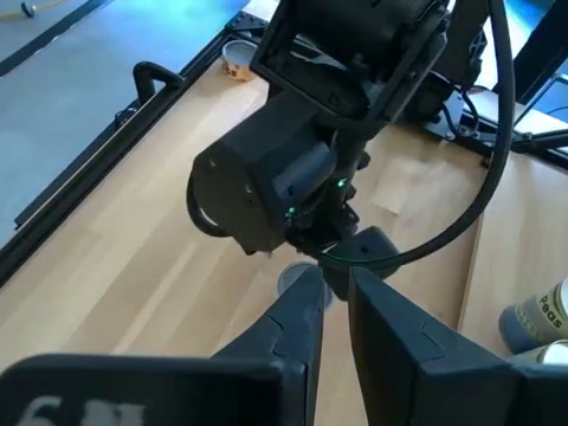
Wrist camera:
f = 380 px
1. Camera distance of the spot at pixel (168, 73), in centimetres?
Around 59.2 cm.
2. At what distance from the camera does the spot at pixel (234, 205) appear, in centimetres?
It's roughly 21.2 cm from the lens.
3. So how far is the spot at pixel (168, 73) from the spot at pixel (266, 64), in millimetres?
Roughly 433 mm in a straight line.
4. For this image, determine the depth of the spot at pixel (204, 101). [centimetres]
It's 62.1 cm away.
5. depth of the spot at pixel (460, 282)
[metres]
I'd estimate 0.507 m.
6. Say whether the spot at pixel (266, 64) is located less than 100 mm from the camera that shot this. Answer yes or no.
No.
